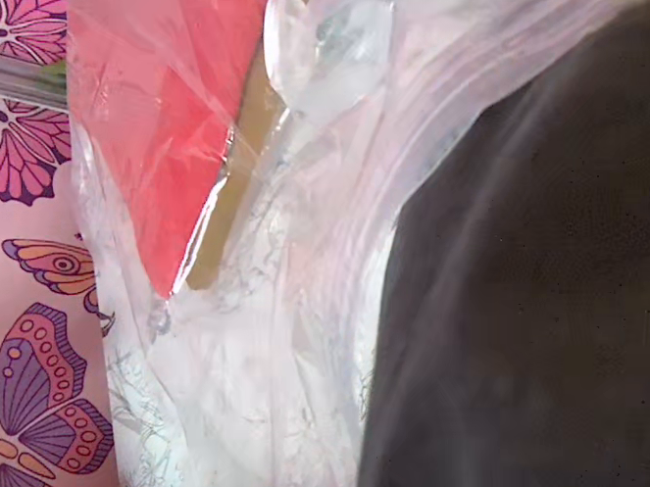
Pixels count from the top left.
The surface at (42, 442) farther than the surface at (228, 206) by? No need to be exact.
~246mm
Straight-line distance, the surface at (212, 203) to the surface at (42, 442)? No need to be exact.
~409mm
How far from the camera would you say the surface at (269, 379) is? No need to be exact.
~515mm
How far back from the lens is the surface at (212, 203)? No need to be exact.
~531mm
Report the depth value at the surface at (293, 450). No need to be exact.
~480mm
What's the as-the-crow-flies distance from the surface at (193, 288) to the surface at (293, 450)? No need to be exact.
~187mm
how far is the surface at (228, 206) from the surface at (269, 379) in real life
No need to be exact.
~126mm
